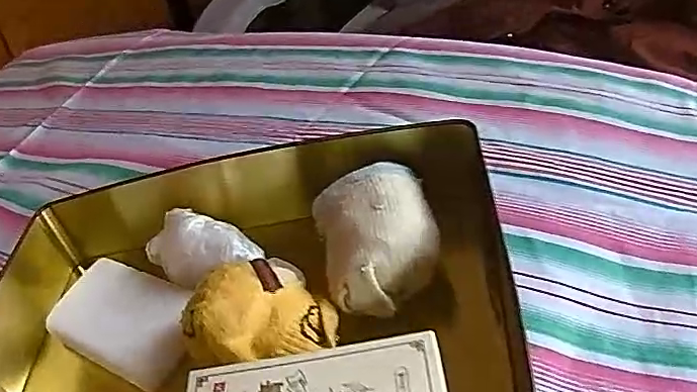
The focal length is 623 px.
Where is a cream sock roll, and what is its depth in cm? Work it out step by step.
Pixel: (380, 237)
Edge pixels: (325, 251), (439, 228)
Span in the image = sqrt((439 - 325)^2 + (251 - 228)^2) = 116 px
Real span ≈ 5.5 cm
Distance from the camera = focal length * real span / span in the image = 623 * 5.5 / 116 = 29.5 cm
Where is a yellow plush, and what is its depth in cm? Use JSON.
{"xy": [254, 314], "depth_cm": 25.9}
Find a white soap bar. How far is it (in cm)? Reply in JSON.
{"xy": [117, 325], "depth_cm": 30.3}
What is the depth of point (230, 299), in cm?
25.9
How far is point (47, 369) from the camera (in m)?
0.312
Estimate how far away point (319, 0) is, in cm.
104.2
